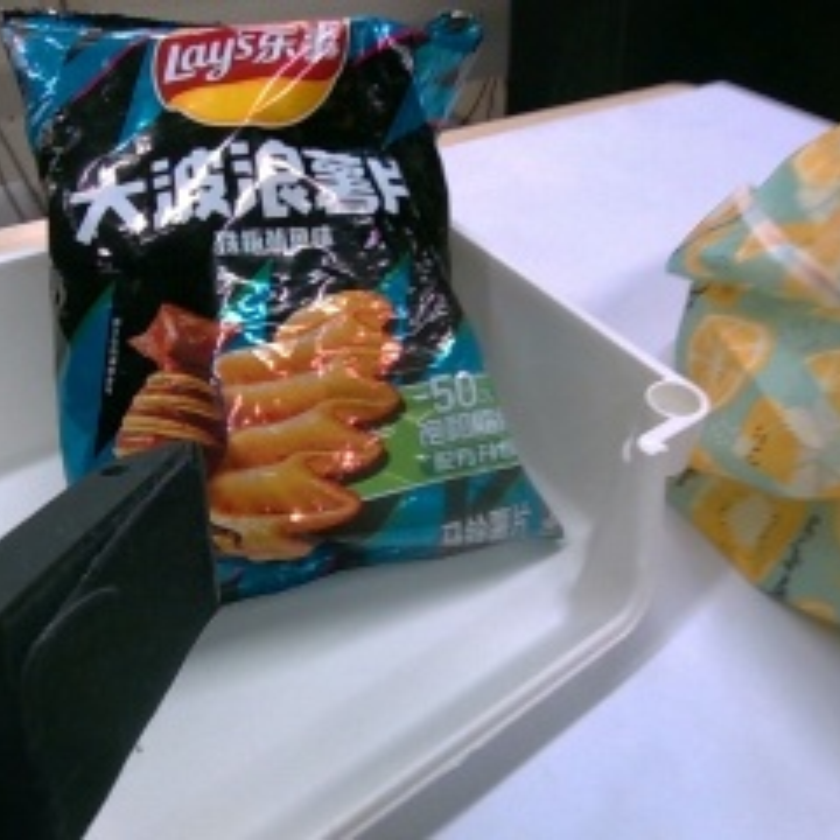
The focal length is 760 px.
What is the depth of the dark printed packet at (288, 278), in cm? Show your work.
True span ≈ 12.3 cm
Edges: (62, 315), (445, 253)
Span in the image = sqrt((445 - 62)^2 + (315 - 253)^2) = 388 px
Depth = focal length * true span / span in the image = 760 * 12.3 / 388 = 24.1 cm
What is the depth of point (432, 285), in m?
0.259
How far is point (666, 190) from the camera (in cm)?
53.2
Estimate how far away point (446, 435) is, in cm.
24.8
